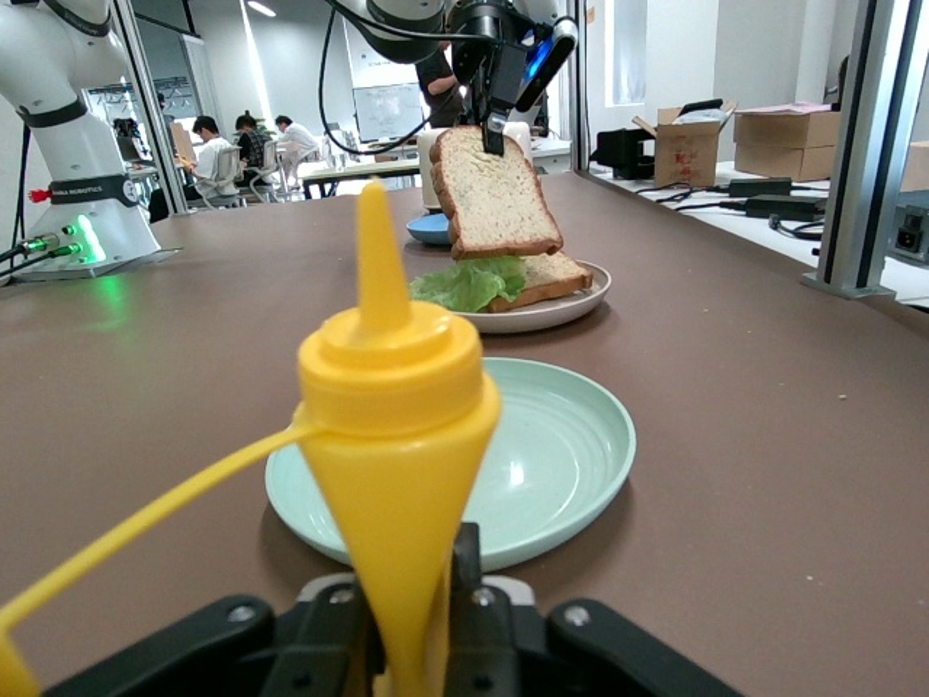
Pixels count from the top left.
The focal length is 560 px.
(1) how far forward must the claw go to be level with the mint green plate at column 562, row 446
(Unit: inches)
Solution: ~6.1in.
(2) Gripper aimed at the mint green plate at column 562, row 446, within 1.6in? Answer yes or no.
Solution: No.
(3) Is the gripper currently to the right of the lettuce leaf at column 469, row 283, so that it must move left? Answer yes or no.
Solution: No.
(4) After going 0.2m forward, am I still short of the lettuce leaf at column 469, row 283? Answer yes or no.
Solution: Yes.
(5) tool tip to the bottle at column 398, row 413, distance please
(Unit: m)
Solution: ~0.076m.
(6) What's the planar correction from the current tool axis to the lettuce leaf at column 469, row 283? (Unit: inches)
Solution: Right 0.6in, then up 3.1in.
